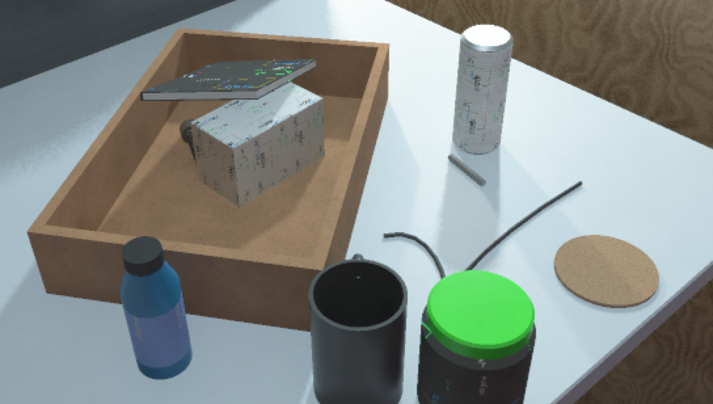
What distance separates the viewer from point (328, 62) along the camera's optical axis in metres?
0.956

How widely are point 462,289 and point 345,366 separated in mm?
101

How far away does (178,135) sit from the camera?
0.921 metres

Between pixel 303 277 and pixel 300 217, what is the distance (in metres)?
0.159

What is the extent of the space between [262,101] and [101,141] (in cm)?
16.8

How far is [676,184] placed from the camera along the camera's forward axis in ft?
2.812

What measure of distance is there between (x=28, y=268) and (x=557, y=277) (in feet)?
1.614

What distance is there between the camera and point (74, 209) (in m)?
0.742

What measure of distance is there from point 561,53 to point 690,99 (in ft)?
0.644

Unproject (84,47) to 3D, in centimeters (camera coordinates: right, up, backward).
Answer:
(-36.5, 20.6, -106.4)

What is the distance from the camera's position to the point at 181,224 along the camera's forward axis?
0.802m

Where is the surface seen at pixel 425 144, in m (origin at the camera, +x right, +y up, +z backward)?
(0.076, 0.064, -0.912)

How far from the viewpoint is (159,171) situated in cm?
87.0

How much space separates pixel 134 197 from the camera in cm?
83.5

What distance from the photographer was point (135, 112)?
2.797 feet

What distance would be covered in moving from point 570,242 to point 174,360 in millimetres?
381

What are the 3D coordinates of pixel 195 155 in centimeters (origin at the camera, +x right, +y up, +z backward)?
(-16.7, 4.8, -83.4)

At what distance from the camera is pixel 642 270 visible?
0.754 meters
